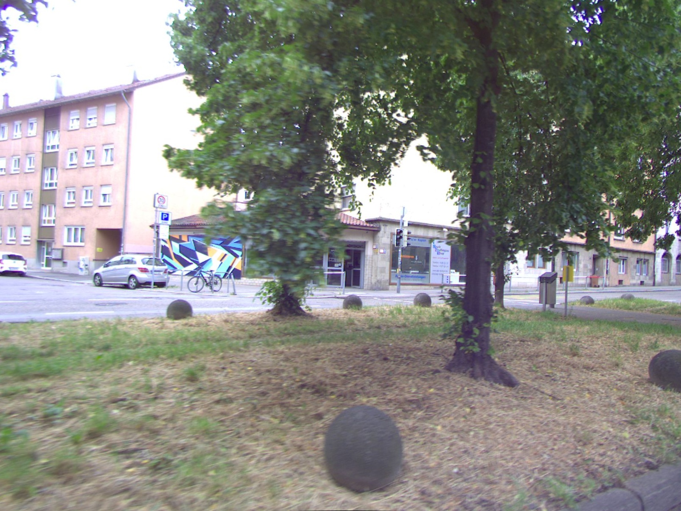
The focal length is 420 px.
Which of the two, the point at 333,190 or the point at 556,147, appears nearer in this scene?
the point at 333,190

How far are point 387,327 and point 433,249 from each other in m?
17.5

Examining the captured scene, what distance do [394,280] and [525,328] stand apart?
1537 cm

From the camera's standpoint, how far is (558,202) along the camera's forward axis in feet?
14.9

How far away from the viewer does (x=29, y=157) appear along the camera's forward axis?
33889 millimetres

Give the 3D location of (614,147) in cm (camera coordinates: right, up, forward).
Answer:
(339, 128, 512)

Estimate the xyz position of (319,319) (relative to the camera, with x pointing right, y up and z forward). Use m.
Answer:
(-0.38, -1.12, 7.72)

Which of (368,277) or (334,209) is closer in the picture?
(334,209)

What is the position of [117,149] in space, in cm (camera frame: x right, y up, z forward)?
(-1523, 697, 2905)

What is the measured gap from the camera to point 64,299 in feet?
40.9

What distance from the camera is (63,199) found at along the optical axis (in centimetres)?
3178

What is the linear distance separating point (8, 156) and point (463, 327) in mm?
42664

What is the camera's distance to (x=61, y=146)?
31882 millimetres

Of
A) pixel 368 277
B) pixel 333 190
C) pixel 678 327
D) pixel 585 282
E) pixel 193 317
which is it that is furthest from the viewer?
pixel 585 282

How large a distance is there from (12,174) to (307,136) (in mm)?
41031

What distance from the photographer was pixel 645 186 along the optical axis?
14533 millimetres

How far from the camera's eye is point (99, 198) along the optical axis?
98.5ft

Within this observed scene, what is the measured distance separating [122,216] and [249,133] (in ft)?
93.9

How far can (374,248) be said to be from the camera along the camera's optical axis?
21.6 m

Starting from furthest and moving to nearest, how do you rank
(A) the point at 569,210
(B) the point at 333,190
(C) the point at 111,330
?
1. (C) the point at 111,330
2. (A) the point at 569,210
3. (B) the point at 333,190

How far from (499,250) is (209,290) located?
45.3 feet

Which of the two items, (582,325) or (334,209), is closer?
(334,209)

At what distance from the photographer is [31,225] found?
33235 millimetres
